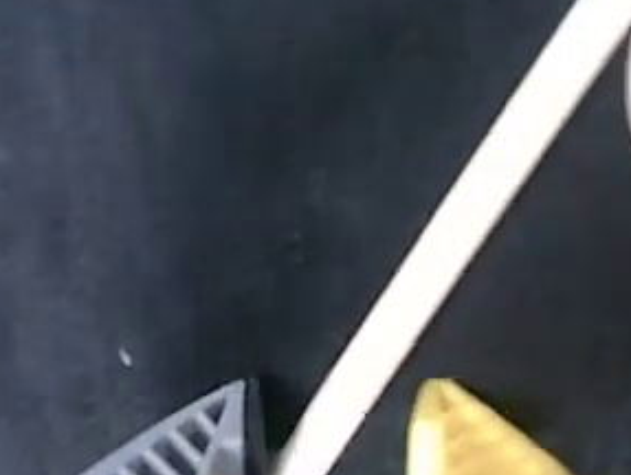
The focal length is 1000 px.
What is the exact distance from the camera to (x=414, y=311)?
13.1 centimetres

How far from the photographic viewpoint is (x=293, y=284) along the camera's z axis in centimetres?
13.2

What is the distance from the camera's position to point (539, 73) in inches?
4.78

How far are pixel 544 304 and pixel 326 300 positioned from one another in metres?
0.028

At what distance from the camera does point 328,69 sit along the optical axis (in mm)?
122

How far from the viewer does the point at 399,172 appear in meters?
0.126

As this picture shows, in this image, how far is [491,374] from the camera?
134 millimetres

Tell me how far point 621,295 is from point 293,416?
1.83 inches

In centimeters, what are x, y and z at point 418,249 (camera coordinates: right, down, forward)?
(1.3, 0.2, 12.9)

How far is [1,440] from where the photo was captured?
0.463ft

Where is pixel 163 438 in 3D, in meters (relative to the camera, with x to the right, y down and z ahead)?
(-0.017, 0.023, 0.113)

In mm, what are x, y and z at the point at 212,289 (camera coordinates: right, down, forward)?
(-14, 7, 133)

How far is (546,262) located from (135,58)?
58 millimetres

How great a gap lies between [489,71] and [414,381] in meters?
0.042

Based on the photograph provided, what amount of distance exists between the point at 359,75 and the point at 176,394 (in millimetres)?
50

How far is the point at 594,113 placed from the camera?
4.81 inches

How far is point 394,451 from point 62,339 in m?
0.048

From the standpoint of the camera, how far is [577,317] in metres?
0.131
